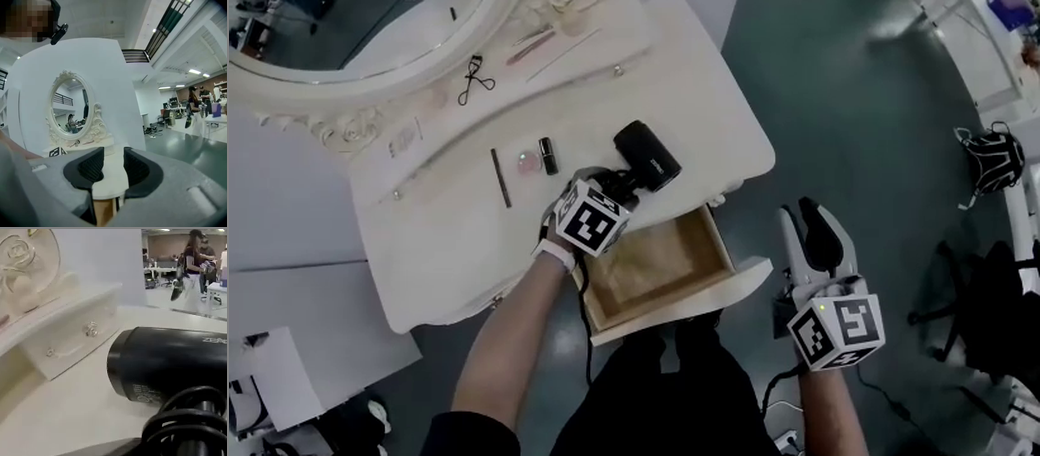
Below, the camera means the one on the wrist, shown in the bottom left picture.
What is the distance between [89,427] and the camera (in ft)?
0.47

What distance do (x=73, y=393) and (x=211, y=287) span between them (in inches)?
96.70

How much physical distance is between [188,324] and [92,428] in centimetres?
25.6

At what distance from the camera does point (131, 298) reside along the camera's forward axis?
1.760 feet

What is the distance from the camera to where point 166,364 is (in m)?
0.10

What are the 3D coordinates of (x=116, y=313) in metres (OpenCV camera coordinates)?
(0.005, -0.058, 0.295)

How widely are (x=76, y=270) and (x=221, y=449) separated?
428 millimetres

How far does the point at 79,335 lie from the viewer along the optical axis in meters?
0.23

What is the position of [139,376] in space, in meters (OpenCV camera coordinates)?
(0.020, 0.027, 0.112)

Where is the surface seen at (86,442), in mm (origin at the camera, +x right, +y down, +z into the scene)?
(-36, 96, 128)

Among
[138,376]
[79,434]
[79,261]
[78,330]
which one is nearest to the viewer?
[138,376]

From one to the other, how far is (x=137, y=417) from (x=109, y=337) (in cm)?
17.8

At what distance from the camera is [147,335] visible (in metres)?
0.12

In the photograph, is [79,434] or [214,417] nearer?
[214,417]

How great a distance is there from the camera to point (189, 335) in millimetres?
103

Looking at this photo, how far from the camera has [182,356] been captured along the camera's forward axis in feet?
0.32

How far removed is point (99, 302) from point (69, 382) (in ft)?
0.42

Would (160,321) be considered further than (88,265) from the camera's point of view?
No

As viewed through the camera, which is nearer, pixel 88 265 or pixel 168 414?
pixel 168 414

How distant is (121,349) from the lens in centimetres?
12.4

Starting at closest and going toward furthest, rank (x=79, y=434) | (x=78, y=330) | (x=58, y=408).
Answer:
1. (x=79, y=434)
2. (x=58, y=408)
3. (x=78, y=330)

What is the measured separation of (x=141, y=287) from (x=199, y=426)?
57.7 centimetres

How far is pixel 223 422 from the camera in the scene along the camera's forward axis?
0.06 metres
